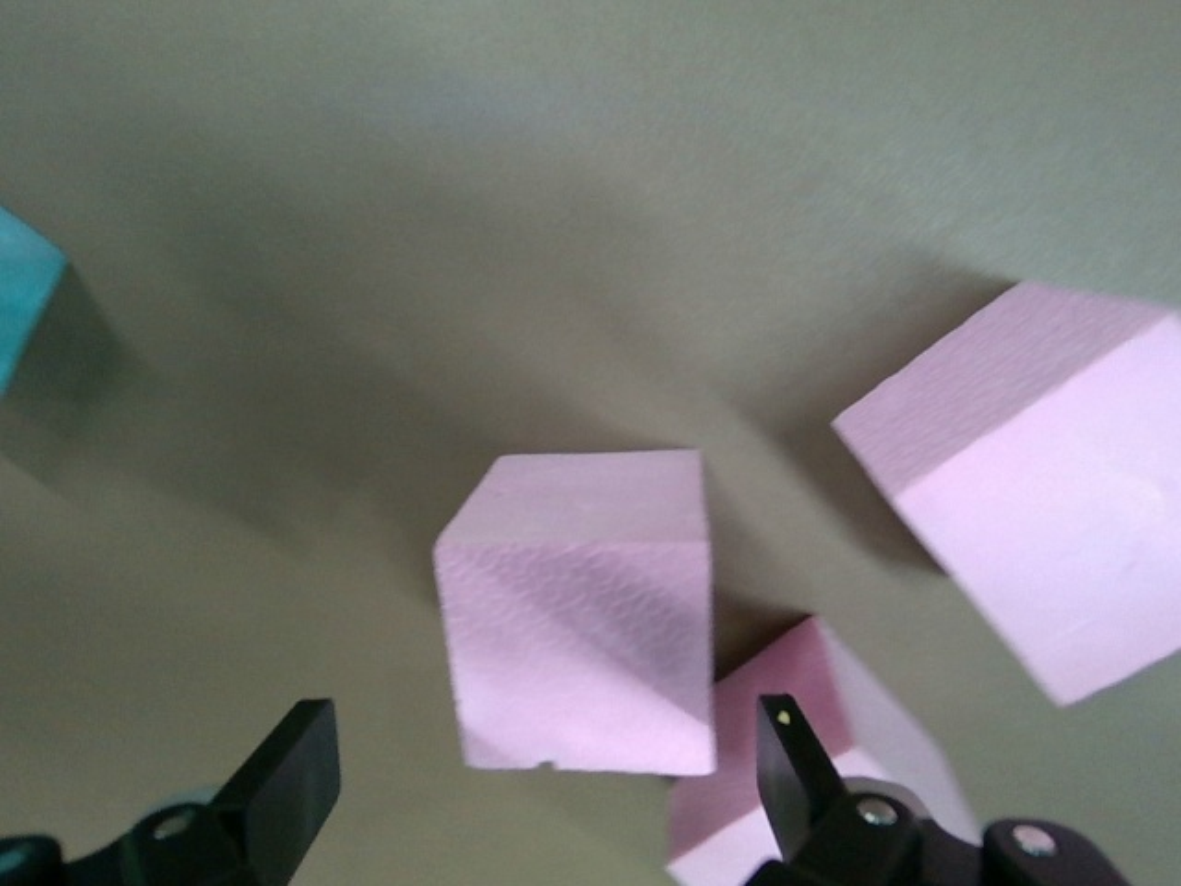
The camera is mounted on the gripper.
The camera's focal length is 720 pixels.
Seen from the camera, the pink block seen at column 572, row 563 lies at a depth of 15 centimeters.
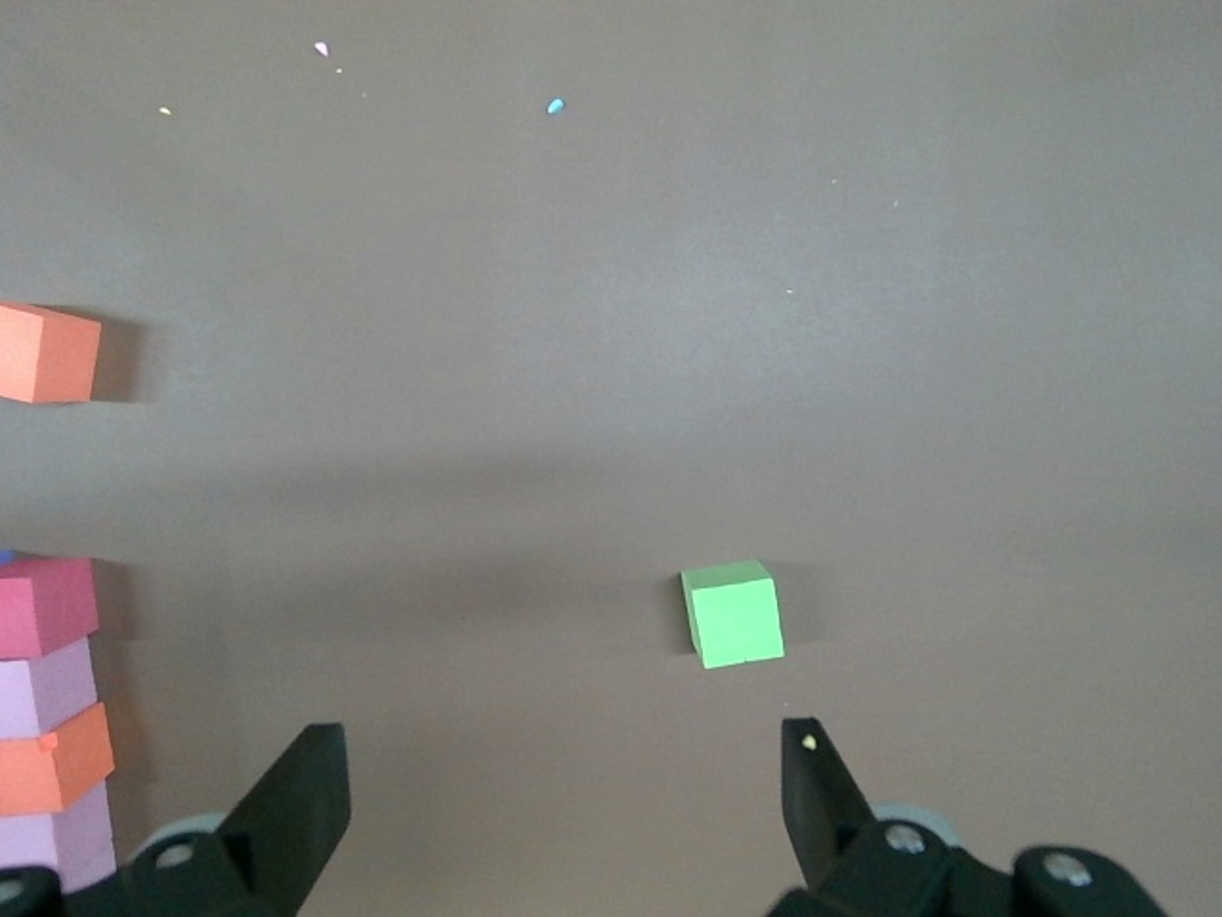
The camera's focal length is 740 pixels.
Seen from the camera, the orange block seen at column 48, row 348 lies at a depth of 51 centimeters.
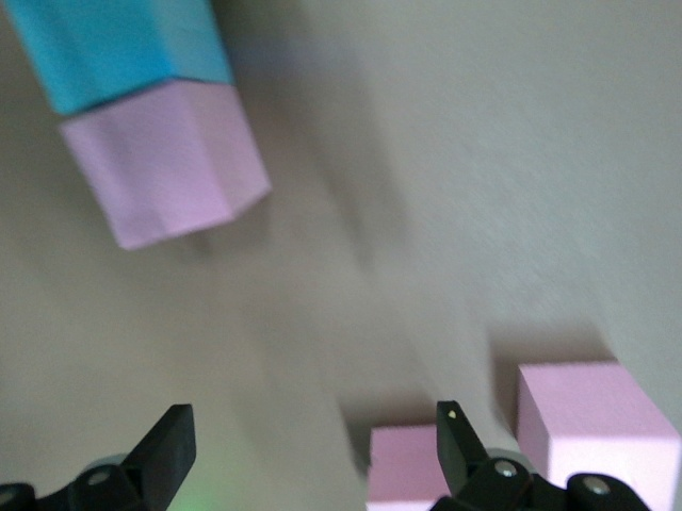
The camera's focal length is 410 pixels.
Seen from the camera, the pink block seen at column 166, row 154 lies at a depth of 17 centimeters.
